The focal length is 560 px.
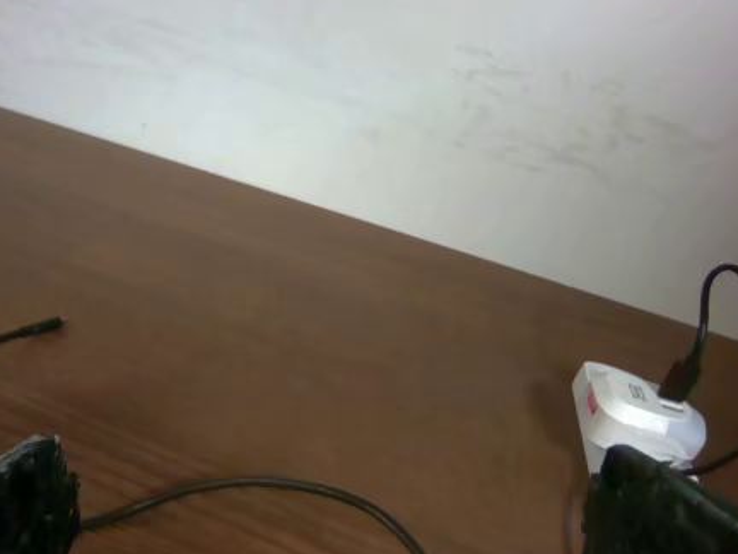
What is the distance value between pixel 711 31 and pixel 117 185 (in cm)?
58.6

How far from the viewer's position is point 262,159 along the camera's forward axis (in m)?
0.63

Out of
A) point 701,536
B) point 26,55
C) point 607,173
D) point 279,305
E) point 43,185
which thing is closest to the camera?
point 701,536

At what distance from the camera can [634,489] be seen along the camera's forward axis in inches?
3.40

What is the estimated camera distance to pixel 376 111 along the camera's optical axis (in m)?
0.59

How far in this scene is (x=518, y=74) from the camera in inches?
21.70

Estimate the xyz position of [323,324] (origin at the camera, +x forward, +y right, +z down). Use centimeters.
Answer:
(44.3, -3.7, 3.7)

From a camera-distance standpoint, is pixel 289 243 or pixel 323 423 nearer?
pixel 323 423

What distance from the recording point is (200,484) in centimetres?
28.6

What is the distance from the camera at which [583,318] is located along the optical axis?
569 millimetres

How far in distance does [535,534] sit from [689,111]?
0.43 m

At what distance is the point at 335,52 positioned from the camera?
1.867ft

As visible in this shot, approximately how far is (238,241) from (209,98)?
7.79 inches

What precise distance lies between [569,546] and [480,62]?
0.43 meters

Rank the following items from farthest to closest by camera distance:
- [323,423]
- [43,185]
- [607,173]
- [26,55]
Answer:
[26,55], [607,173], [43,185], [323,423]

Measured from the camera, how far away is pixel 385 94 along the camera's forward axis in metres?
0.58

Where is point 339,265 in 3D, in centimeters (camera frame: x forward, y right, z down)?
(53.3, -3.0, -1.1)

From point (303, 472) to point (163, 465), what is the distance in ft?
0.25

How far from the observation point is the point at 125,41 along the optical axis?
59.9cm

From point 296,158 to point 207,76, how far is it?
5.23 inches

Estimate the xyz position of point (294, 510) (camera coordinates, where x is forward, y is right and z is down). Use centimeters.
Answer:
(29.0, -3.9, 12.2)

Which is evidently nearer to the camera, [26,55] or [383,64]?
[383,64]

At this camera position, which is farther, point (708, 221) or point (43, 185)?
point (708, 221)
